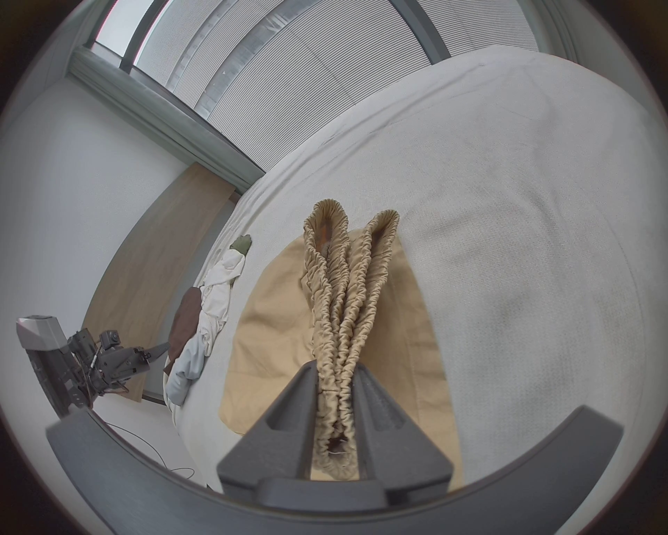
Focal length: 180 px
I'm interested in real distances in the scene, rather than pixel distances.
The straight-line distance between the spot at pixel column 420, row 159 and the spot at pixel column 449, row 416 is 29.1 centimetres.
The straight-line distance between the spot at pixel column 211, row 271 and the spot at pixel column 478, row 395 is 61.3 centimetres.
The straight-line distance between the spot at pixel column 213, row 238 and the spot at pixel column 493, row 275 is 133.5 centimetres.
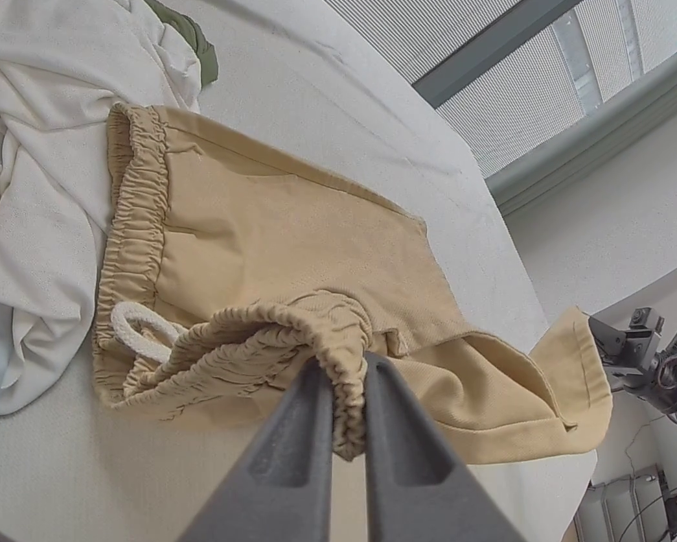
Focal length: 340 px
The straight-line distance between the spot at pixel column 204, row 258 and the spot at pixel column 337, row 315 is 12.5 centimetres.
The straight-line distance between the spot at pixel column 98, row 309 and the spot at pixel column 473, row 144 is 175.2 centimetres.
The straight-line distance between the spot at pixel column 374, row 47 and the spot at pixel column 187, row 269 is 130.1 centimetres.
